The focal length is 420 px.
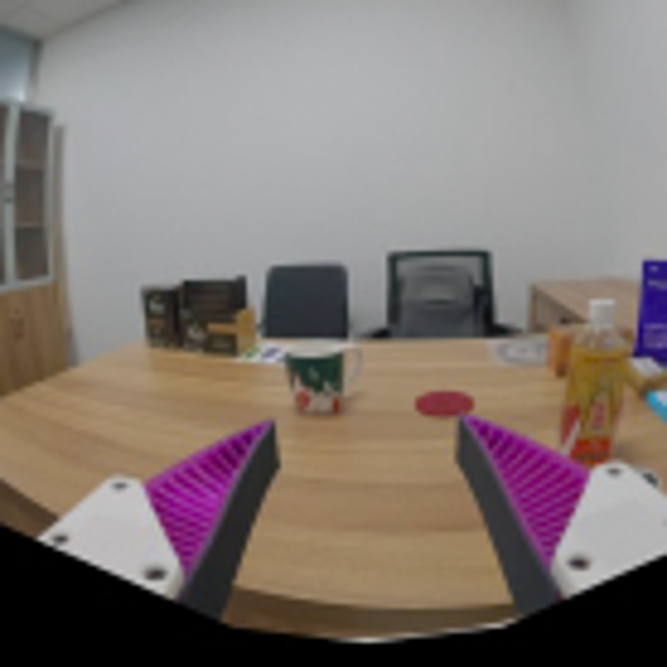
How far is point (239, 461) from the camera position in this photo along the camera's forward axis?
0.125m

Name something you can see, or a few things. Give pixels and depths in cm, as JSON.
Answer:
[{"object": "long wooden tabletop", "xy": [384, 534], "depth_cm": 35.5}, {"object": "orange-tinted bottle", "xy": [596, 374], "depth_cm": 37.2}, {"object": "small white cup", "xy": [316, 374], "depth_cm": 60.3}]

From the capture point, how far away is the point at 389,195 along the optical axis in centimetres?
194.5

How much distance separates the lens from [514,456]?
115 mm

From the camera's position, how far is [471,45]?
1683 millimetres

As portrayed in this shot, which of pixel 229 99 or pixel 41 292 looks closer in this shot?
pixel 229 99

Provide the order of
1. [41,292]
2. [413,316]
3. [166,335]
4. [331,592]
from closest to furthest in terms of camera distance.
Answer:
[331,592] → [166,335] → [413,316] → [41,292]

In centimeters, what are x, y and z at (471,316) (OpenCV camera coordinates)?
(50.2, -5.3, 149.6)

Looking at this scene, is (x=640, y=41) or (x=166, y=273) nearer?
(x=640, y=41)

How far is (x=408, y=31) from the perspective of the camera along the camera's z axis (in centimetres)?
171.6

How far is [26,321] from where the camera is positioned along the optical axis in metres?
1.983

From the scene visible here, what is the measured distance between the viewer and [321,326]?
6.151ft

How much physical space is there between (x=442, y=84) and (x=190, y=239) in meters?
1.547

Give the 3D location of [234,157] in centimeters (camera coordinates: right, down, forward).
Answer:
(-53.3, -89.4, 201.8)

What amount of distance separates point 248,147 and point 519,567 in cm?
221.2

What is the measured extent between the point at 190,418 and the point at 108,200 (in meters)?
2.160

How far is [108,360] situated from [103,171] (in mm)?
1877

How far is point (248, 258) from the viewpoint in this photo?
2.133 meters
